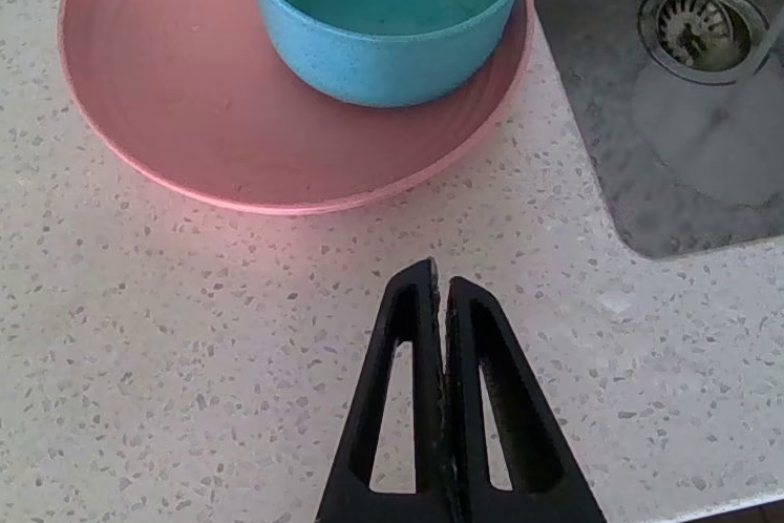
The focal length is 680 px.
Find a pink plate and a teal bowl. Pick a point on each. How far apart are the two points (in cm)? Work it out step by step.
Pink plate: pixel (192, 101), depth ≈ 29.6 cm
Teal bowl: pixel (383, 1), depth ≈ 31.0 cm
Difference across the image ≈ 9.7 cm
Depth difference = 31.0 - 29.6 = 1.4 cm
Straight-line distance = sqrt(difference across the image^2 + depth difference^2) = sqrt(9.7^2 + 1.4^2) = 9.8 cm
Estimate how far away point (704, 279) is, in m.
0.282
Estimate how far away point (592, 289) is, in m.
0.280
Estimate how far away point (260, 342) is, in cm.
27.1
